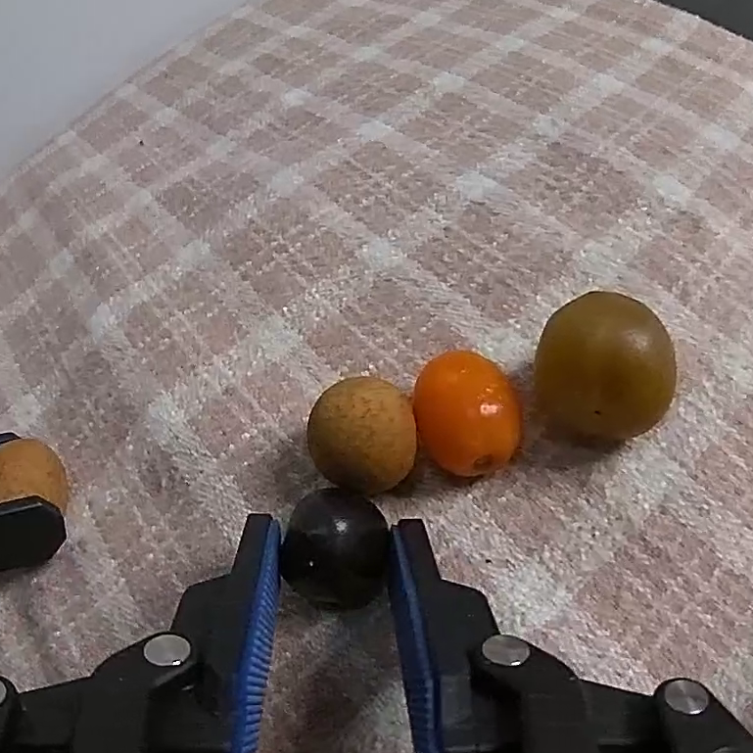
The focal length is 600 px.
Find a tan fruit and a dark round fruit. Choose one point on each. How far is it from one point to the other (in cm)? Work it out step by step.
Tan fruit: at (362, 443), depth ≈ 12.5 cm
Dark round fruit: at (335, 541), depth ≈ 11.4 cm
Gap in the image plane ≈ 1.9 cm
Depth gap = 12.5 - 11.4 = 1.1 cm
Distance = √(gap in the image plane² + depth gap²) = √(1.9² + 1.1²) = 2.2 cm
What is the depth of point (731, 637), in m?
0.099
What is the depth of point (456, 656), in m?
0.079
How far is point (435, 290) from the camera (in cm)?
16.3
